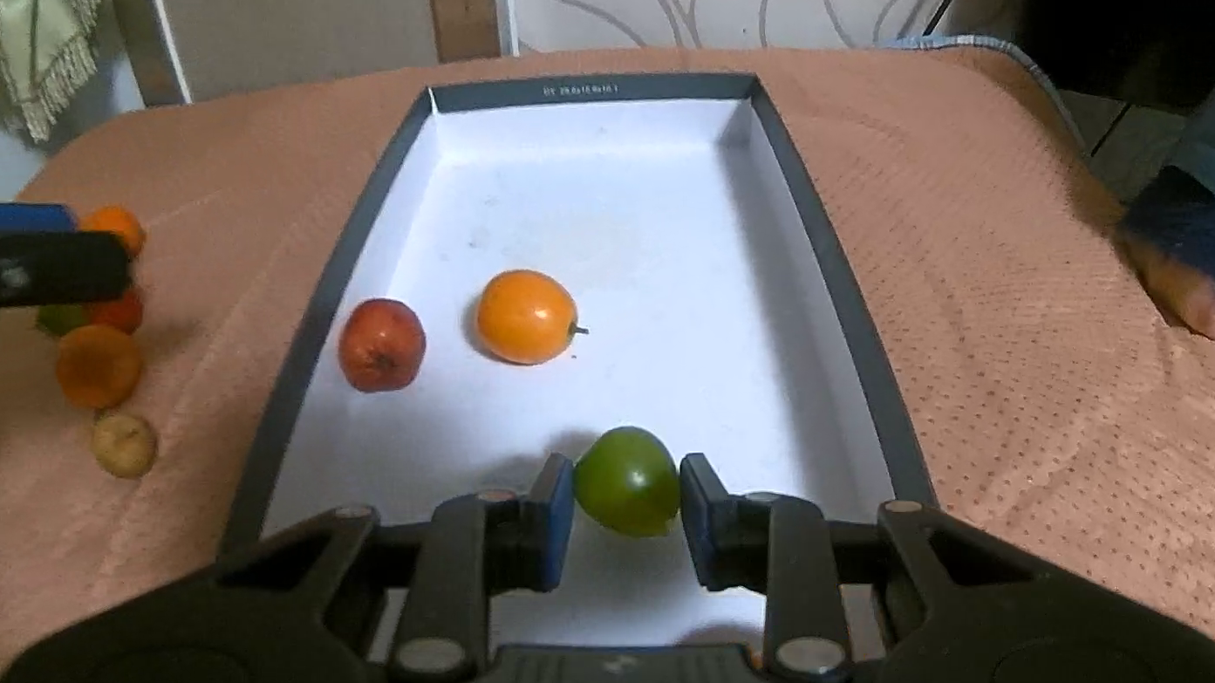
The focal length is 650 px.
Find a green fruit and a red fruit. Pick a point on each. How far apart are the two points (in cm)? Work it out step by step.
Green fruit: pixel (626, 481), depth ~ 14.1 cm
Red fruit: pixel (382, 344), depth ~ 20.1 cm
Offset in the image plane ~ 8.4 cm
Depth offset = 20.1 - 14.1 = 6.0 cm
Straight-line distance = sqrt(offset in the image plane**2 + depth offset**2) = sqrt(8.4**2 + 6.0**2) = 10.3 cm
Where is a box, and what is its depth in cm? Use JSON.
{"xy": [831, 263], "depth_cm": 21.6}
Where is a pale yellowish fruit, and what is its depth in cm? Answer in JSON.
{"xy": [125, 444], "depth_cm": 17.7}
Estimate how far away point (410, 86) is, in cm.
41.7
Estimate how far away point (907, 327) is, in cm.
24.0
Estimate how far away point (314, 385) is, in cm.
18.6
